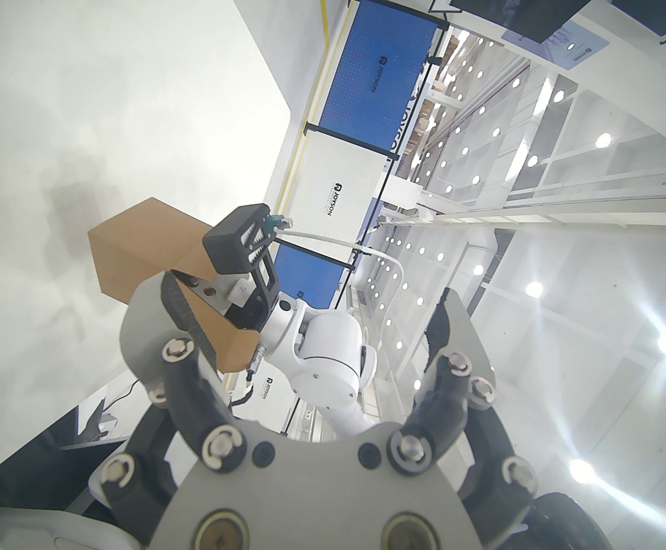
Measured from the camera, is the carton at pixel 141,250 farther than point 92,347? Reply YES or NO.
NO
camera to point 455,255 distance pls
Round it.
598 cm
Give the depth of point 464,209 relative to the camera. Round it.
539 cm
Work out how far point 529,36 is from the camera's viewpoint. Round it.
167 cm
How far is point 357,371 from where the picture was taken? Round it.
27 cm
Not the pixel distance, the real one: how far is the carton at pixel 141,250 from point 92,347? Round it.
23 cm
